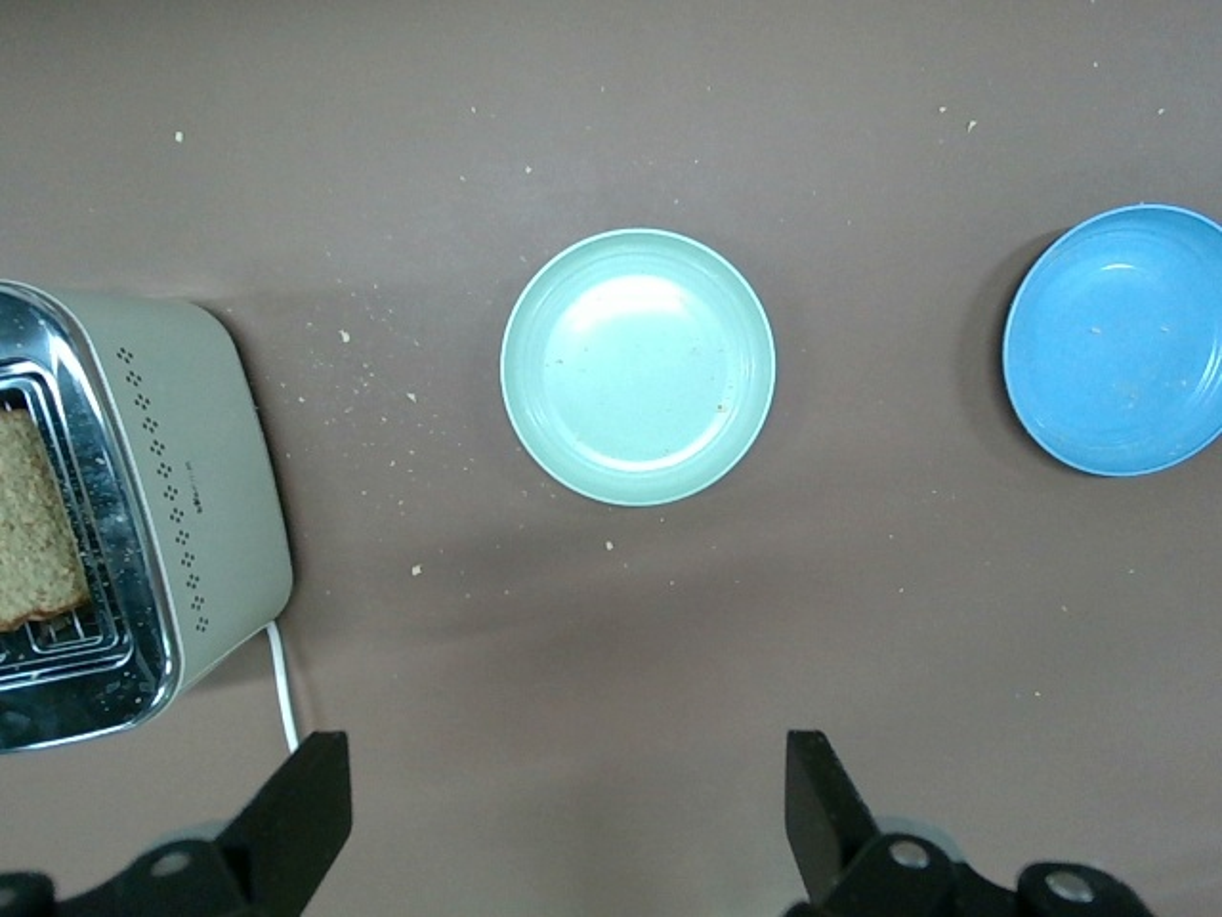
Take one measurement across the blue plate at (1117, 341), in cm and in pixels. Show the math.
Real span ≈ 19.4 cm
Opposite edges: (1111, 211), (1111, 476)
Apparent span = 476 - 211 = 265 px
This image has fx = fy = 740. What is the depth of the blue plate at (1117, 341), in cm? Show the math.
Depth = focal length * real span / apparent span = 740 * 19.4 / 265 = 54.2 cm
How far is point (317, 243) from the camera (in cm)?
53.5
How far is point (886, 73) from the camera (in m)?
0.528
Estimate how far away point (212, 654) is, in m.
0.443
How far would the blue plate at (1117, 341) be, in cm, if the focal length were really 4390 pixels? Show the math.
Depth = focal length * real span / apparent span = 4390 * 19.4 / 265 = 321.4 cm
